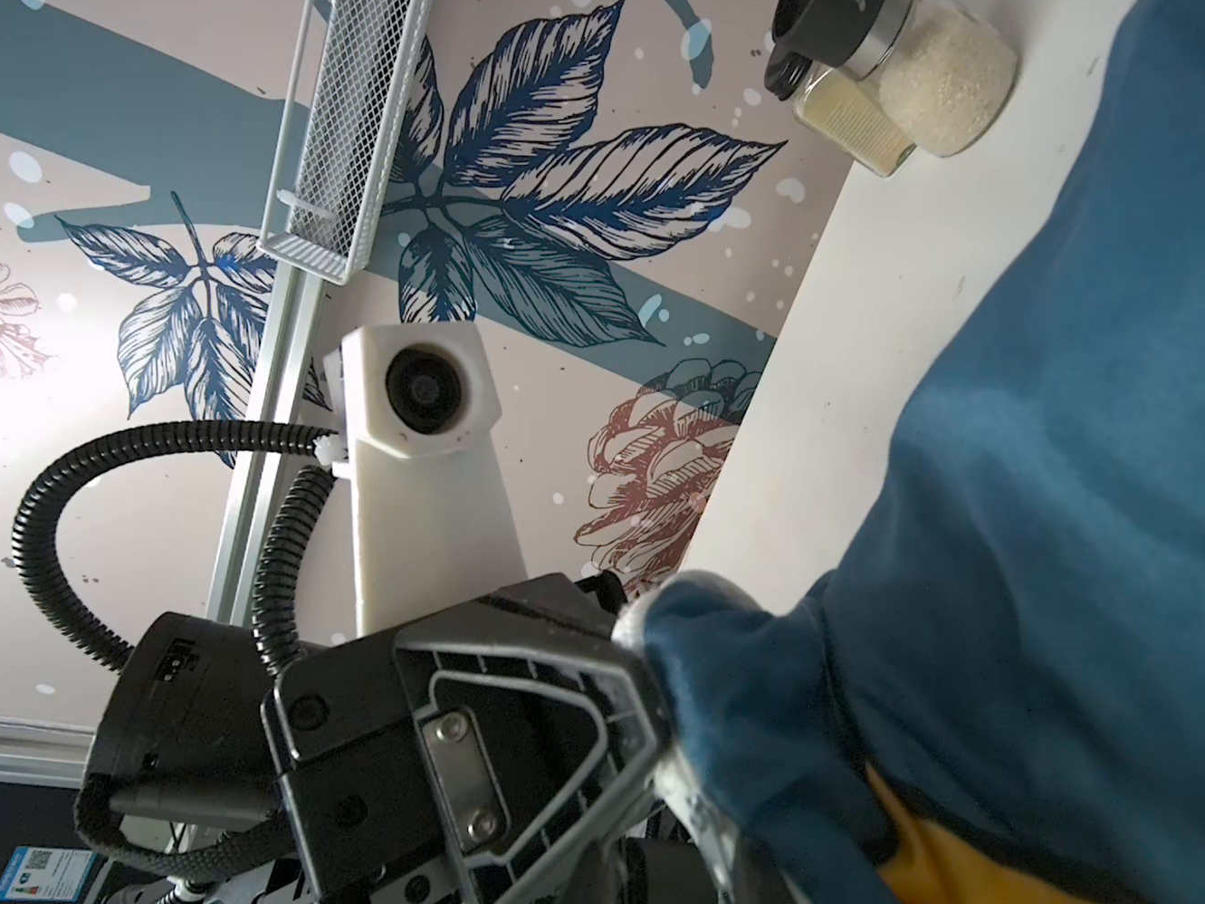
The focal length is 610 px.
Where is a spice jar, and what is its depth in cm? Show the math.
Position in the image: (836, 110)
Endpoints: (769, 61), (907, 156)
Size in the image = sqrt((907 - 769)^2 + (156 - 61)^2) = 168 px
Real size ≈ 11.0 cm
Distance = focal length * real size / size in the image = 610 * 11.0 / 168 = 39.9 cm
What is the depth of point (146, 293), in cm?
46.8
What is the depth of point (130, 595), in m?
0.54
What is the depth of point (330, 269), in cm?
40.8
